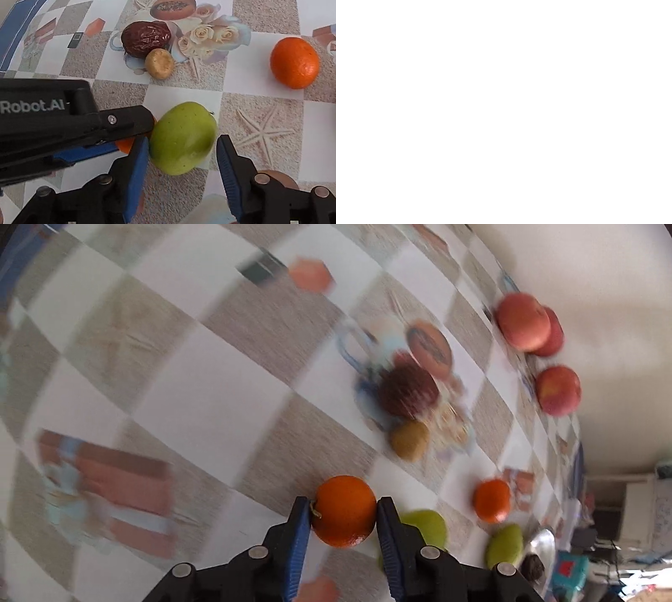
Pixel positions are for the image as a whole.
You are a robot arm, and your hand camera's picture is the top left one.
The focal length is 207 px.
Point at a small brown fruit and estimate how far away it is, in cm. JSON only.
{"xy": [159, 64], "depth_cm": 16.5}
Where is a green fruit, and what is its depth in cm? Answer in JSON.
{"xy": [182, 137], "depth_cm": 11.1}
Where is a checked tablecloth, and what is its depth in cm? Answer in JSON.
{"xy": [266, 8], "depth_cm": 17.7}
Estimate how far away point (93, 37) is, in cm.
22.9
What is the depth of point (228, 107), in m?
0.153
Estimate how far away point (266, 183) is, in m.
0.072
